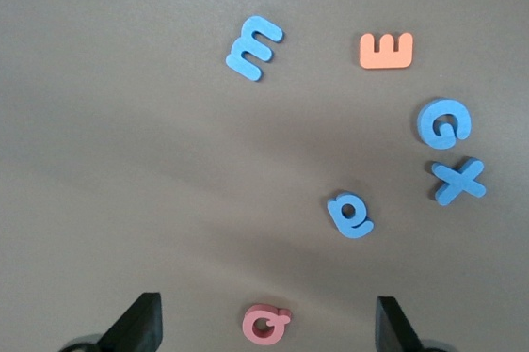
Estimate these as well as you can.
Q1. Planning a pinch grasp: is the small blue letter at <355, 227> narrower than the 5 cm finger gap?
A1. Yep.

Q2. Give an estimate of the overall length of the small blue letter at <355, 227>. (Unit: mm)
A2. 34 mm.

